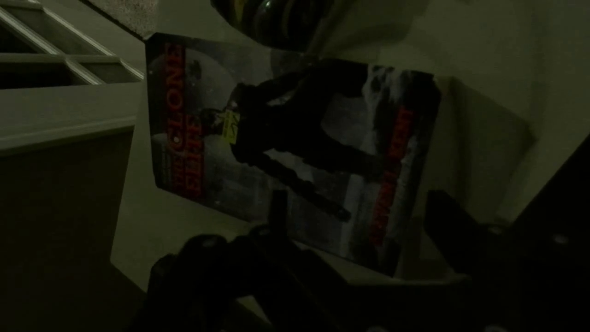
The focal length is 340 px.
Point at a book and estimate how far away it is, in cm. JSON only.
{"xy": [296, 122], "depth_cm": 17.9}
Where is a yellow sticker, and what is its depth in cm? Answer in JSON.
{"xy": [232, 116], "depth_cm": 19.5}
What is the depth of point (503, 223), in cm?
17.5
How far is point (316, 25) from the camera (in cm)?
18.8
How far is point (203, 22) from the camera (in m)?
0.22
